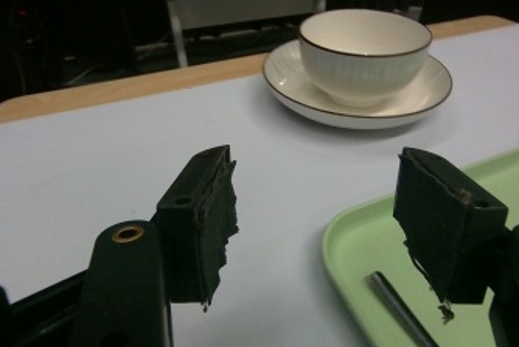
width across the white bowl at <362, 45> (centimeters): 10
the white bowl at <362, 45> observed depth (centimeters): 34
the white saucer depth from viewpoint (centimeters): 35
